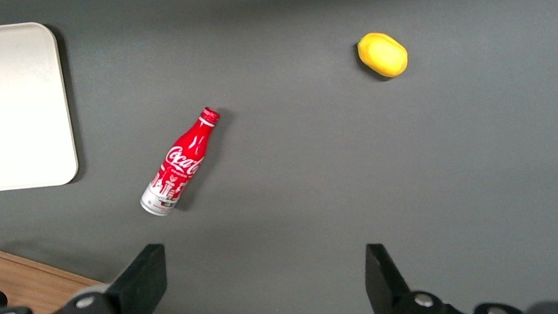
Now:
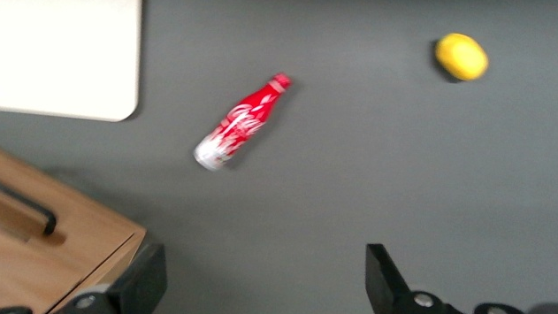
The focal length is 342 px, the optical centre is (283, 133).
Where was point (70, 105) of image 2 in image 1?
[14, 179]
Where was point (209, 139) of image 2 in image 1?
[151, 186]
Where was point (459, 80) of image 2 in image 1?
[386, 78]
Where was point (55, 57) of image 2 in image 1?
out of view
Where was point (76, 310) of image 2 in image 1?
on the gripper
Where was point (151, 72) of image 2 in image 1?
[86, 131]
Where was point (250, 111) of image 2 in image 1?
[184, 152]
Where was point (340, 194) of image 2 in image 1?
[296, 213]
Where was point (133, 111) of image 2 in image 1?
[77, 171]
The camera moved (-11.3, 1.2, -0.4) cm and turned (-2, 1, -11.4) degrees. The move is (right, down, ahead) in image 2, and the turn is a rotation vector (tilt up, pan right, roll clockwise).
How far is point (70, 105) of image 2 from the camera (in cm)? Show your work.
Match in image 1: (14, 179)
Lens distortion: small
Without the rotation = (14, 179) rotated by (2, -1, 11.4) degrees = (2, 112)
Shift in x = 2 - 70 = -68 px
Pixels from centre = 2 - 283 = -281 px
Depth = (focal length * move right - pixels from centre * move ahead) / shift = (342 * (-11.3) - (-281) * (-0.4)) / (-68) = (-3864.6 - 112.4) / (-68) = -3977 / (-68) = 58.5 cm
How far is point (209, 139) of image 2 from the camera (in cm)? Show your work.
Match in image 1: (151, 186)
Lens distortion: small
Without the rotation = (151, 186) rotated by (2, -1, 11.4) degrees = (138, 146)
Shift in x = 138 - 209 = -71 px
Pixels from centre = 138 - 283 = -145 px
Depth = (focal length * move right - pixels from centre * move ahead) / shift = (342 * (-11.3) - (-145) * (-0.4)) / (-71) = (-3864.6 - 58) / (-71) = -3922.6 / (-71) = 55.2 cm
